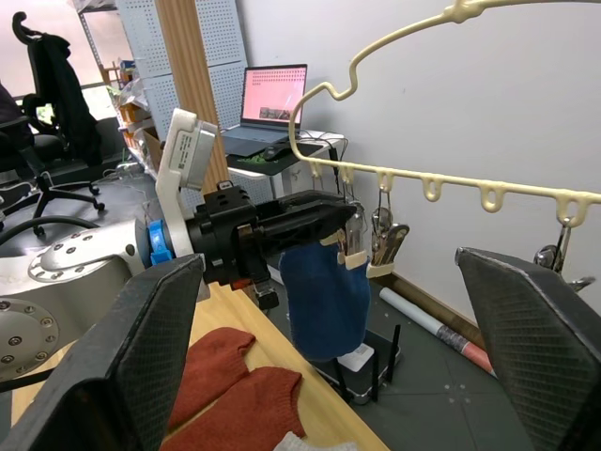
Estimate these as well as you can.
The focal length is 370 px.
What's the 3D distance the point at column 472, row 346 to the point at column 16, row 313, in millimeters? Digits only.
1159

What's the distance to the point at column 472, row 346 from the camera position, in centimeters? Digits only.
108.8

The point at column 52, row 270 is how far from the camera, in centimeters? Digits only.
20.7

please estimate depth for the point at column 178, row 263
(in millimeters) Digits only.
92

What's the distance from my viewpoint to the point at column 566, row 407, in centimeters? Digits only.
6.4

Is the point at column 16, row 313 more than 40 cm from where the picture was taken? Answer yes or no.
no

